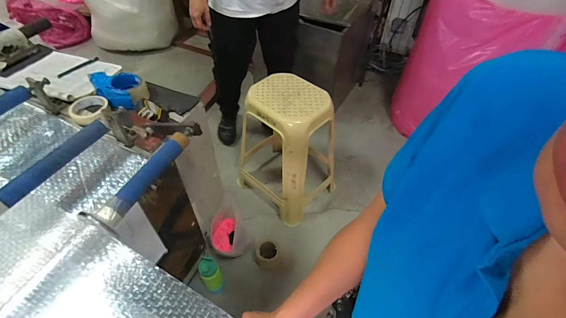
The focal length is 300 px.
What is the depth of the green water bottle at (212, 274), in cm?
117.9
